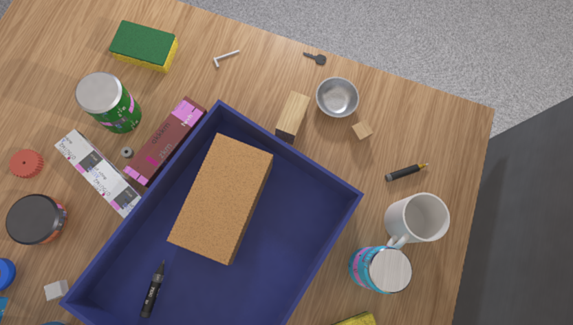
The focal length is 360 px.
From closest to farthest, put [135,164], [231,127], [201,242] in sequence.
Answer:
[201,242], [135,164], [231,127]

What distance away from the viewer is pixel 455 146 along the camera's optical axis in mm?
724

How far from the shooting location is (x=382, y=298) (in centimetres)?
64.3

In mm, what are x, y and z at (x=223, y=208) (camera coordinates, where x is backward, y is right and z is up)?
(-572, -100, -72)

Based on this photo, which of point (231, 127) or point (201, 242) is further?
point (231, 127)

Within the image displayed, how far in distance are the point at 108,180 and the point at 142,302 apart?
215 millimetres

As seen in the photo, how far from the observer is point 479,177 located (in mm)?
711

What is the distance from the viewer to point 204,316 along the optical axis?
615 mm

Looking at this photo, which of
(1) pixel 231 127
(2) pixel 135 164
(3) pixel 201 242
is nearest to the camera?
(3) pixel 201 242

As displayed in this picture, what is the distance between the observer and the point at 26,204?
2.005 feet

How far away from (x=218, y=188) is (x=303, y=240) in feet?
0.613

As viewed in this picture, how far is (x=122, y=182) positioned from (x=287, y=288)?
13.41 inches

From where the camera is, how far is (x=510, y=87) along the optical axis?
5.677ft

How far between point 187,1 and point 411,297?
1.636 meters

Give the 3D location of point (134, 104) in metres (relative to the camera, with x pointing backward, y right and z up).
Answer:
(-0.655, -0.273, 0.104)

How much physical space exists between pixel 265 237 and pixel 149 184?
0.226 metres

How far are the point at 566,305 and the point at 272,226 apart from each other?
0.456 meters

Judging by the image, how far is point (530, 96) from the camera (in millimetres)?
1725

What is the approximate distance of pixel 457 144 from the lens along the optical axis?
0.725m

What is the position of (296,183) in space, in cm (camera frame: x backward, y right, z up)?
(-68.2, 1.8, -4.0)

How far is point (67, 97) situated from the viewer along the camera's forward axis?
698 mm

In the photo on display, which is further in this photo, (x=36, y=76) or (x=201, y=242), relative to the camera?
(x=36, y=76)
